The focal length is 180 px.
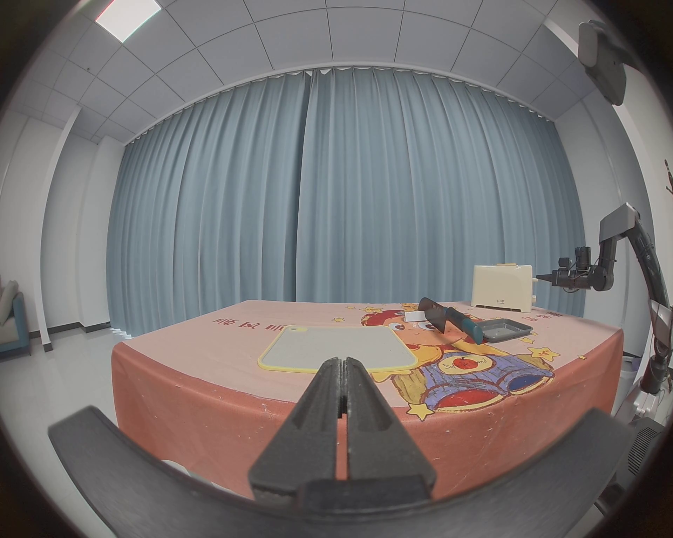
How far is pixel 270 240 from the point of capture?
1.23 m

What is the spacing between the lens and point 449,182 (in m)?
1.16

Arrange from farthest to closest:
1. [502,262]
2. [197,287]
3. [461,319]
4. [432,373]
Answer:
[197,287] > [502,262] > [461,319] > [432,373]

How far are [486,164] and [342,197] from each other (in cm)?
127.7

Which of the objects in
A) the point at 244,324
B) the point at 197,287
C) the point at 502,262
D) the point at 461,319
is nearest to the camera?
the point at 461,319

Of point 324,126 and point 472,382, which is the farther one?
point 324,126

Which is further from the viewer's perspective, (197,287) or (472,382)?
(197,287)

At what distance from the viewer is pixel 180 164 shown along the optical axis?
130.4 centimetres

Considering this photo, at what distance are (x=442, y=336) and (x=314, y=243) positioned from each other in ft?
3.34

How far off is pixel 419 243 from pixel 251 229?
1.19 metres

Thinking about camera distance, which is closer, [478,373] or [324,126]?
[478,373]

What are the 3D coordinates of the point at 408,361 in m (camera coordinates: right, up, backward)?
(0.111, -0.144, -0.254)

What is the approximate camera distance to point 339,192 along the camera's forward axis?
1219 millimetres

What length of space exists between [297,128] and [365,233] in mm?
1012

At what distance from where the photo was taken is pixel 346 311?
0.61 metres

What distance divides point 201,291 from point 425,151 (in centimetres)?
211.4

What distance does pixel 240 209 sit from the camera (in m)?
1.24

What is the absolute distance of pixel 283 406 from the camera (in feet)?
0.54

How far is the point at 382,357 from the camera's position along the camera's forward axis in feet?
0.90

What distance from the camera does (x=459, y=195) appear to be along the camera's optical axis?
116.0 cm

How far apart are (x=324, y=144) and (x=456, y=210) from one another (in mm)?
1105

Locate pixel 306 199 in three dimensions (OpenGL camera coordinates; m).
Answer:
(-0.205, 0.484, -1.207)

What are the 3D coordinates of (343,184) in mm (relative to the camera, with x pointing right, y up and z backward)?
(47, 600, -1223)
